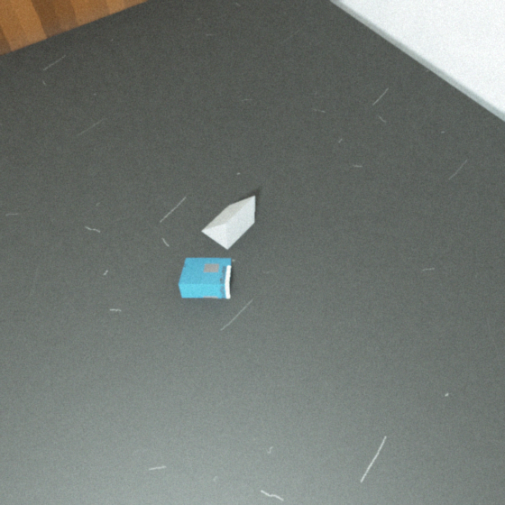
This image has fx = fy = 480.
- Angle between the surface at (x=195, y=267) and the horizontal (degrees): 31°
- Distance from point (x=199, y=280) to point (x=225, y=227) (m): 0.063m
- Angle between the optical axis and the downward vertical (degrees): 32°
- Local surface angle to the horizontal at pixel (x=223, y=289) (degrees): 89°
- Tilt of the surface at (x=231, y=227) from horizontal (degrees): 90°
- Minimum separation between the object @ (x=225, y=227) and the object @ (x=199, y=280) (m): 0.012m
